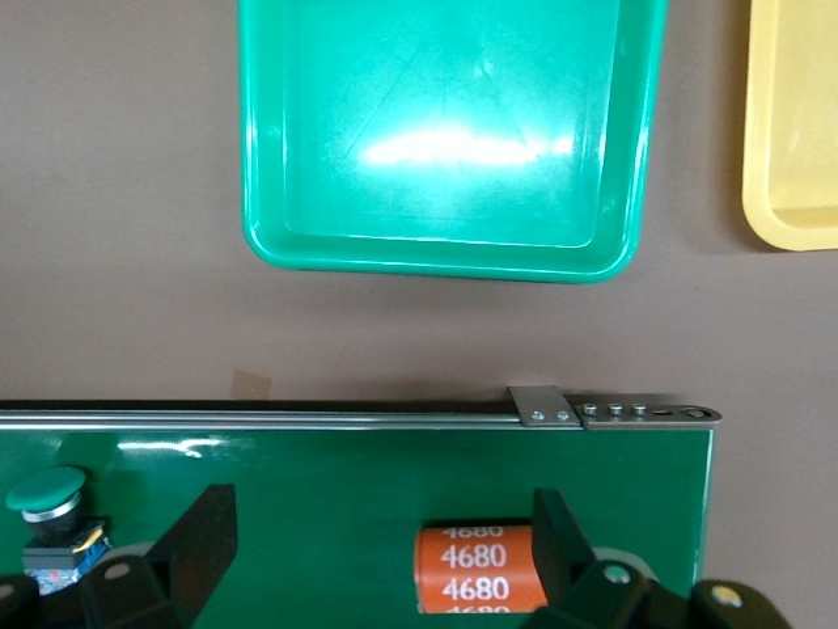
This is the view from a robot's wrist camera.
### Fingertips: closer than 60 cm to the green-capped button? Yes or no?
Yes.

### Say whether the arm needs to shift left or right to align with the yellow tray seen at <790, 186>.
Right.

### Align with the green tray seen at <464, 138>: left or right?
Right.

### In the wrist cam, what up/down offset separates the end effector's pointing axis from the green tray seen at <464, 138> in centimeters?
Up by 15.6 cm.

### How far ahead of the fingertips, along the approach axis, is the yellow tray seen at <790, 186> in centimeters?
17.1 cm.

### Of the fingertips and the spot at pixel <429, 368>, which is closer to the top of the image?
The spot at pixel <429, 368>.

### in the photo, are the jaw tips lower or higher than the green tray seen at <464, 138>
Lower.

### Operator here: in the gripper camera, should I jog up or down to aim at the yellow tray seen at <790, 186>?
Up.

